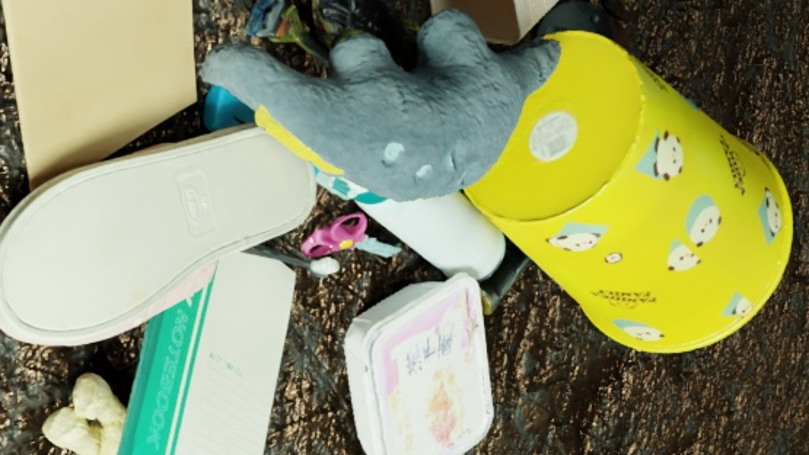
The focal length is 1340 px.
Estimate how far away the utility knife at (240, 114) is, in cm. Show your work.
Edge pixels: (207, 92), (355, 199)
Physical size across the view ≈ 14.4 cm
Size in the image = √((355 - 207)² + (199 - 92)²) = 183 px
Depth = focal length × physical size / size in the image = 1340 × 14.4 / 183 = 105.4 cm
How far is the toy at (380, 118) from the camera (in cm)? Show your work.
Edge pixels: (236, 98), (558, 45)
Physical size across the view ≈ 24.8 cm
Size in the image = √((558 - 236)² + (98 - 45)²) = 326 px
Depth = focal length × physical size / size in the image = 1340 × 24.8 / 326 = 101.9 cm
